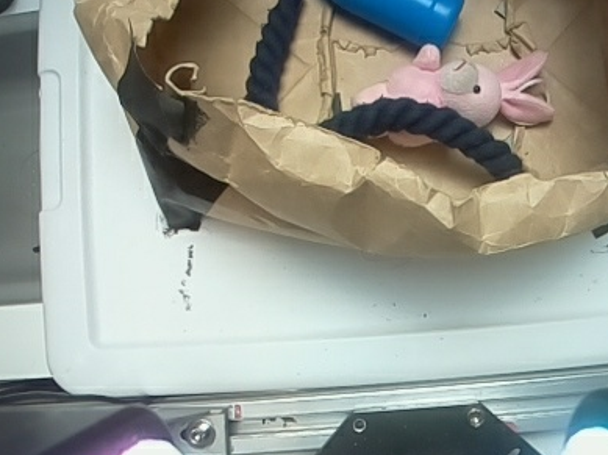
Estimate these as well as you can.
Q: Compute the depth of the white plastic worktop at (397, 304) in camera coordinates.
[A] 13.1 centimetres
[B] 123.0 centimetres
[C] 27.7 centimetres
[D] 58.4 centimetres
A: [C] 27.7 centimetres
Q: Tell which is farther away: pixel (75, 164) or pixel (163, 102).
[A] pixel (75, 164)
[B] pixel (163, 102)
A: [A] pixel (75, 164)
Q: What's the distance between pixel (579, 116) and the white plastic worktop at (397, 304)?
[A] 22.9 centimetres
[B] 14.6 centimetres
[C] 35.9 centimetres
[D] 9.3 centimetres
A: [B] 14.6 centimetres
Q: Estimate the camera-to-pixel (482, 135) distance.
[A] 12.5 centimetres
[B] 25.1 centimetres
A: [B] 25.1 centimetres
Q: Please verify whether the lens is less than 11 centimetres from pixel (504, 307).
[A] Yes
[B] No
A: [B] No
